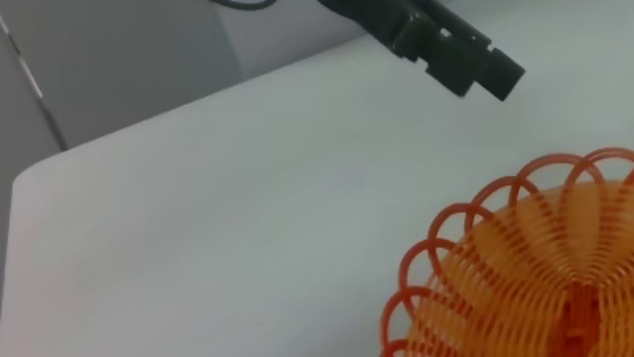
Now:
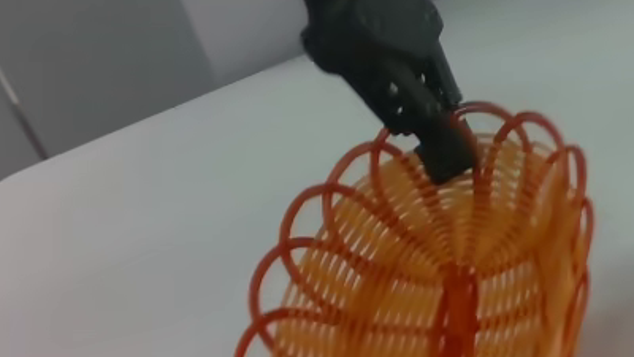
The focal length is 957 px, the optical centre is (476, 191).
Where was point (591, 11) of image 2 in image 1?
[616, 10]
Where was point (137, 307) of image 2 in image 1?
[168, 282]
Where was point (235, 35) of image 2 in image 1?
[261, 30]
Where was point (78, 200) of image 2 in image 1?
[107, 185]
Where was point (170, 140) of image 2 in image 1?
[197, 129]
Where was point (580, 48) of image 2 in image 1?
[605, 43]
